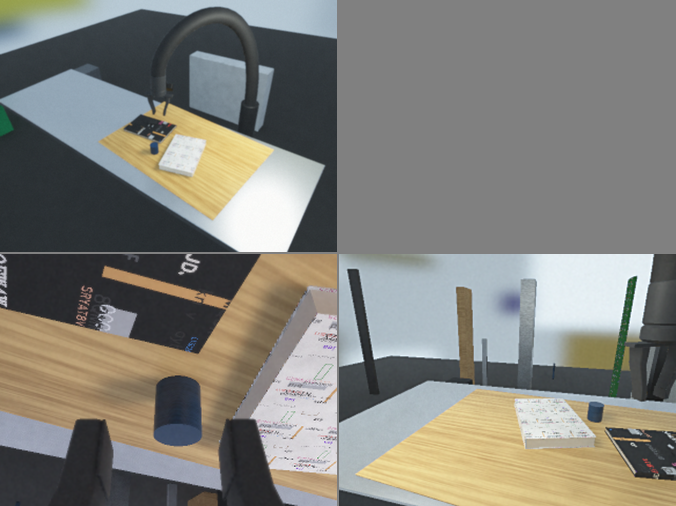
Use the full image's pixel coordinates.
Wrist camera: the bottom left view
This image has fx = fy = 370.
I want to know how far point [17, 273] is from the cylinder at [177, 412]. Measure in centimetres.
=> 13.5 centimeters
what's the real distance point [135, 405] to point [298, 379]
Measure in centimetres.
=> 13.6 centimeters
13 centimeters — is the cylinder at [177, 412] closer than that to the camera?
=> nope
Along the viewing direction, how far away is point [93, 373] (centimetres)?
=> 27.9 centimeters
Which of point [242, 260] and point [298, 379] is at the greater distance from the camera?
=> point [298, 379]
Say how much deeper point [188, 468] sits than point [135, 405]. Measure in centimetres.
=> 11.1 centimeters
